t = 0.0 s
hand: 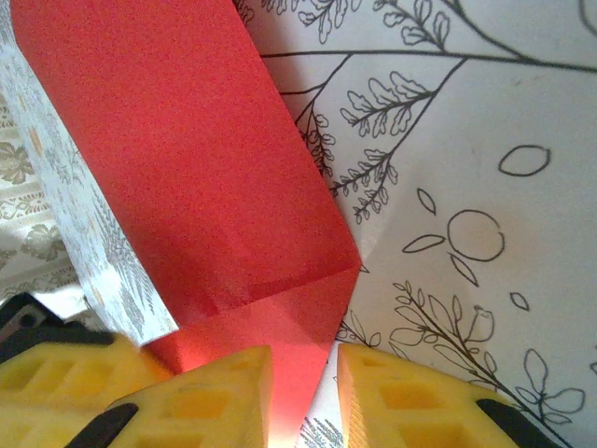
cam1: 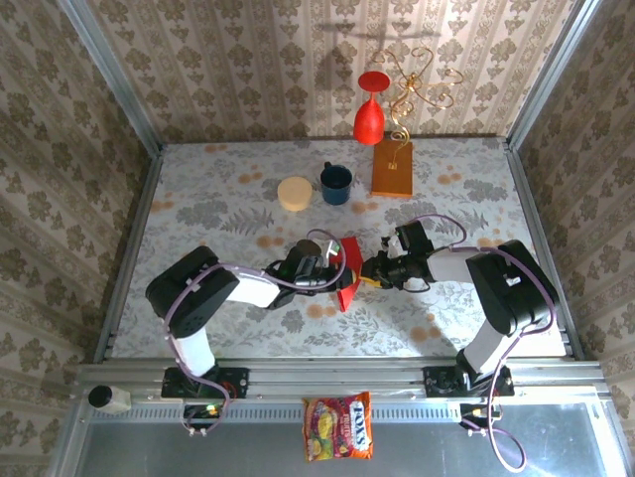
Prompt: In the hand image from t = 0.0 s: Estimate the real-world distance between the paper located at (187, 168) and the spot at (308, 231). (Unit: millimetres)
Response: 42 millimeters

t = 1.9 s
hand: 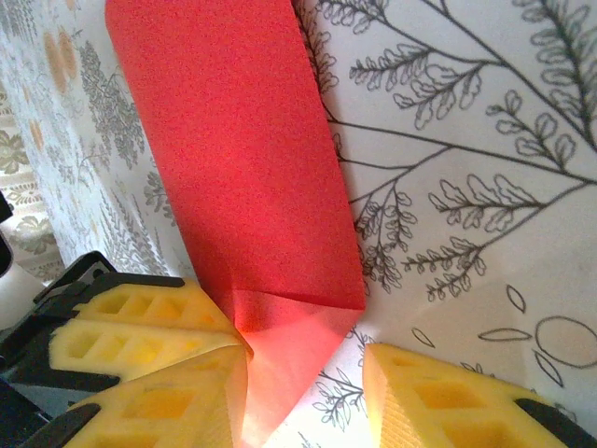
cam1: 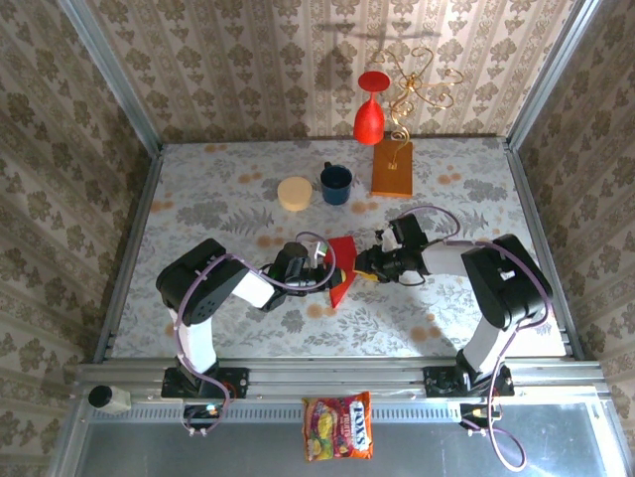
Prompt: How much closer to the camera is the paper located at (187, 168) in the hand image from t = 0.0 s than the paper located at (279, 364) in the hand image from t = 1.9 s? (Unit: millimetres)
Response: 22 millimeters

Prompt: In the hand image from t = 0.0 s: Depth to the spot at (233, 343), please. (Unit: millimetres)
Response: 111 millimeters

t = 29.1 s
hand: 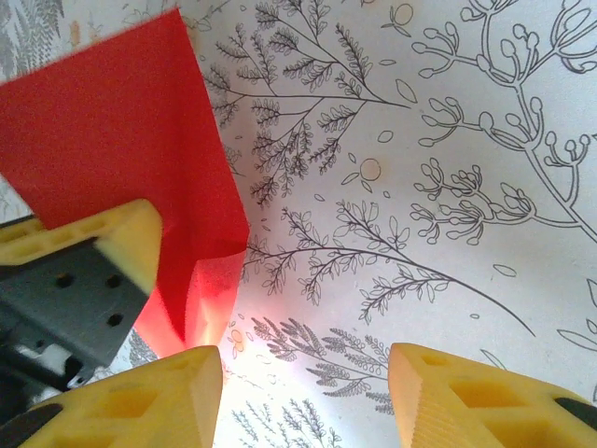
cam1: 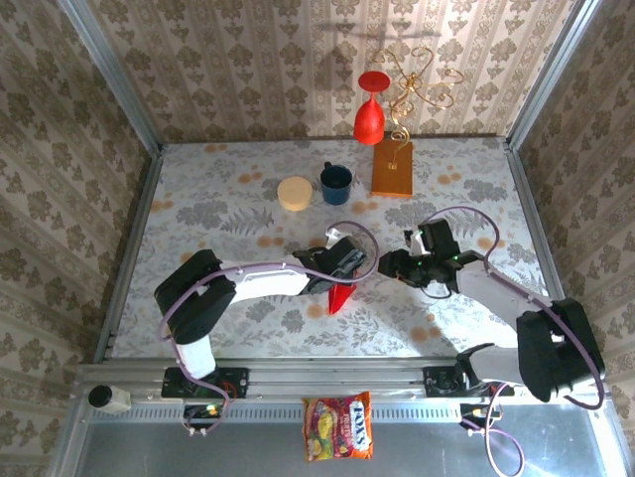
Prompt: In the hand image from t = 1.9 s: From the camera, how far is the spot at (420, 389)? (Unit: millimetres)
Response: 70 millimeters

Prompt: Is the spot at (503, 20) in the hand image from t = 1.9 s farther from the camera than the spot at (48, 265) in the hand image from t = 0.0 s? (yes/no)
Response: No

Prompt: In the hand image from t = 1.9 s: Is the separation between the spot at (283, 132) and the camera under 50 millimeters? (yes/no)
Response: No

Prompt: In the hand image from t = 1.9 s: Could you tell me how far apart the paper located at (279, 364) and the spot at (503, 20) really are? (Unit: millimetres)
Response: 113 millimeters

